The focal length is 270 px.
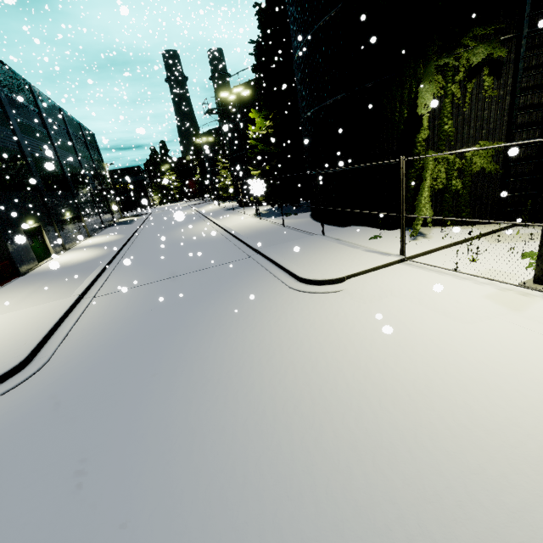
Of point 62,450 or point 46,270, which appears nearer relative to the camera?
point 62,450

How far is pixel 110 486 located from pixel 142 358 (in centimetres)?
289

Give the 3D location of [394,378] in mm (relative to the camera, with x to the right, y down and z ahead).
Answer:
(1995, 1734, 4387)

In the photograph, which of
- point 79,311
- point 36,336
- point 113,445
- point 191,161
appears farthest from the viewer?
point 191,161

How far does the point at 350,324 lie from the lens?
19.8ft

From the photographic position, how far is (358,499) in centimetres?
291

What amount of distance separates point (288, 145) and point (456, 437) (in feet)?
70.9

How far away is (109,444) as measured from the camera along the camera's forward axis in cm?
411

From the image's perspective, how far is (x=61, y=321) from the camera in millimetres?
8625

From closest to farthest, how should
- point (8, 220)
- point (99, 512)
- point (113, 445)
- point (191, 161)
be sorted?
point (99, 512), point (113, 445), point (8, 220), point (191, 161)

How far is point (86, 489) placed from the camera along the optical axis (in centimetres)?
350

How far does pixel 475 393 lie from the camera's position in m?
3.88

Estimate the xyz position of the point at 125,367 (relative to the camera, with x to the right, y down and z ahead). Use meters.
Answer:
(-3.18, 2.09, 5.91)

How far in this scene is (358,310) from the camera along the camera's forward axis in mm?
6523

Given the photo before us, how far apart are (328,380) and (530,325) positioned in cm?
397

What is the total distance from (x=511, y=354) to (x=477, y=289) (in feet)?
7.39

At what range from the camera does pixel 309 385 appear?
4543mm

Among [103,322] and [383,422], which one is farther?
[103,322]

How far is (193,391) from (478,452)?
417 cm

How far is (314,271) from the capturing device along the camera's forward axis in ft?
28.6

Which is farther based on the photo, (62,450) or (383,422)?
(62,450)

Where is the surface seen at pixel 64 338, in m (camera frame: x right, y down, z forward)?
(-5.89, 1.89, 7.71)

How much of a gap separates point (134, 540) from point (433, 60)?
13.9 metres
